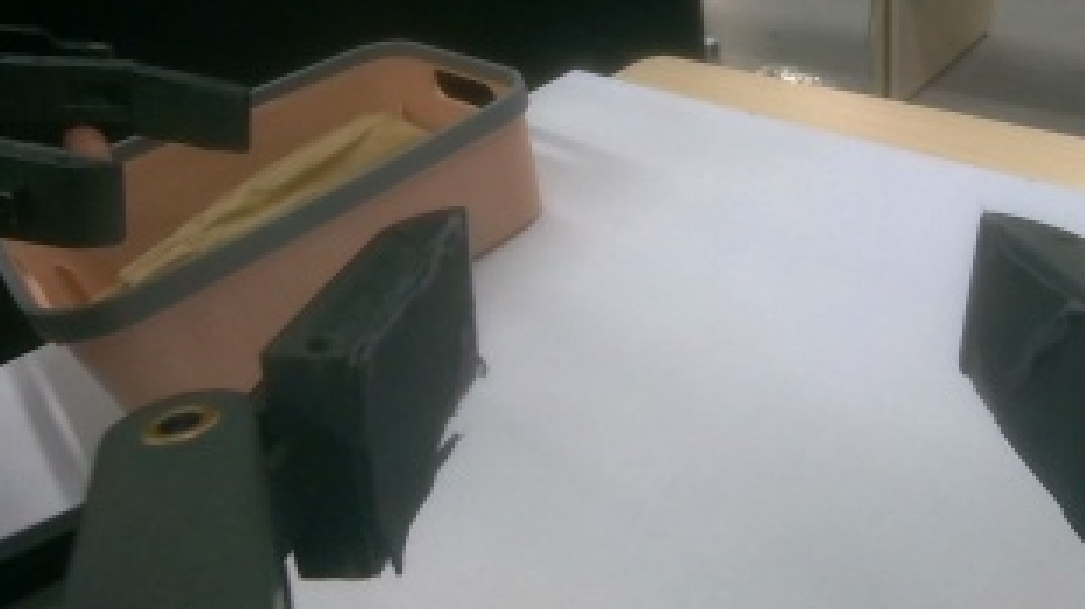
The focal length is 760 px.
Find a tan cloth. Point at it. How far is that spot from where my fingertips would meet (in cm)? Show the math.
Where the fingertips would meet: pixel (710, 251), depth ≈ 11.2 cm
Tan cloth: pixel (337, 155), depth ≈ 52.1 cm
Forward = object depth - fingertip depth = 52.1 - 11.2 = 40.9 cm
Right of the fingertips ≈ -22.3 cm
Down from the fingertips ≈ -4.1 cm
Straight-line distance = √(forward² + right² + down²) = √(40.9² + (-22.3)² + (-4.1)²) = 46.8 cm
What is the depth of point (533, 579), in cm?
27.7
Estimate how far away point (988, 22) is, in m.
2.222
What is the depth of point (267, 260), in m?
0.356
